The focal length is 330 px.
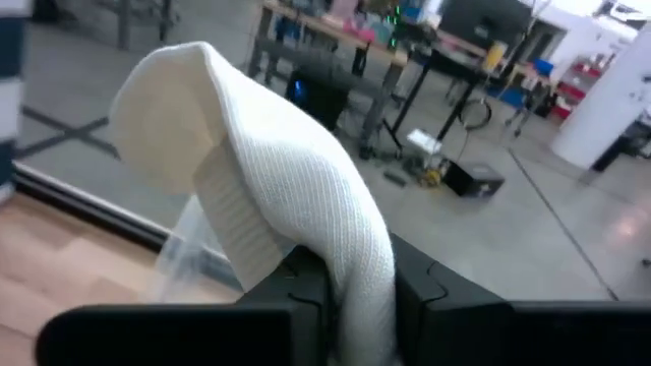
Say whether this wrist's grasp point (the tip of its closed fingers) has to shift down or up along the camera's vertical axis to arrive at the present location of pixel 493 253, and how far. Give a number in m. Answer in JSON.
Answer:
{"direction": "down", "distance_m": 0.496}

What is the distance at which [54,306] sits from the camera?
0.310 m

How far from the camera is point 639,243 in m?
3.469

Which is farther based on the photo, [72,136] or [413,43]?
[413,43]

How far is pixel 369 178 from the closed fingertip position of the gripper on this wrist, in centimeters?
255.6

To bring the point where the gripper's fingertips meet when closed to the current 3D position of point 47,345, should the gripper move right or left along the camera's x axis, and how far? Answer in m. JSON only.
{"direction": "left", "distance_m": 0.040}

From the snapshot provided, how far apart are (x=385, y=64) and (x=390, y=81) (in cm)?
19.7

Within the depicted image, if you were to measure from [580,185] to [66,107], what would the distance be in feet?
18.180

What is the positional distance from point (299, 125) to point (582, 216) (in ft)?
14.669

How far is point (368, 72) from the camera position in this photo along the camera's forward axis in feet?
9.535

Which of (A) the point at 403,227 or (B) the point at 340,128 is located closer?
(A) the point at 403,227

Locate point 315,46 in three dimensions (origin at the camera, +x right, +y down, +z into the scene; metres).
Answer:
(-0.057, -1.168, 2.835)

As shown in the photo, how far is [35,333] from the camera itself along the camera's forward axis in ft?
0.941

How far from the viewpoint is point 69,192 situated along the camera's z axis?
40.1 cm

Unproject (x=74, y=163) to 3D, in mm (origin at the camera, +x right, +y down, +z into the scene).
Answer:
(-1264, -97, 1673)

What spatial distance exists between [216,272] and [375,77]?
2747mm

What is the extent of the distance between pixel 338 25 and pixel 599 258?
9.893 feet

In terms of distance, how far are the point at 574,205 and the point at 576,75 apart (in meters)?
2.122

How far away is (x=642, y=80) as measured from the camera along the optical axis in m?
3.994

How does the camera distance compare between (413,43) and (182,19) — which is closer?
(413,43)

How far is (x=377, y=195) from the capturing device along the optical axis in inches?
96.89

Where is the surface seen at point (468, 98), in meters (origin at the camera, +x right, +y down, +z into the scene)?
(1.321, -0.762, 2.981)

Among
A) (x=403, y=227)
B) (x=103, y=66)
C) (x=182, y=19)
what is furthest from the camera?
(x=182, y=19)

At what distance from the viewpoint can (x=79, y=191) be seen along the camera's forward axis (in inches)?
16.08

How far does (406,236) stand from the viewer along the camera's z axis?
218.2 centimetres

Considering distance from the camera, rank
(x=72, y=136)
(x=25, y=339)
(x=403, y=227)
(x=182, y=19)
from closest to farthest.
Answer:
(x=25, y=339) < (x=72, y=136) < (x=403, y=227) < (x=182, y=19)

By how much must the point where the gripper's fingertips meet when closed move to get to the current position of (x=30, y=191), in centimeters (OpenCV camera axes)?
(-36.0, -0.7, 28.2)
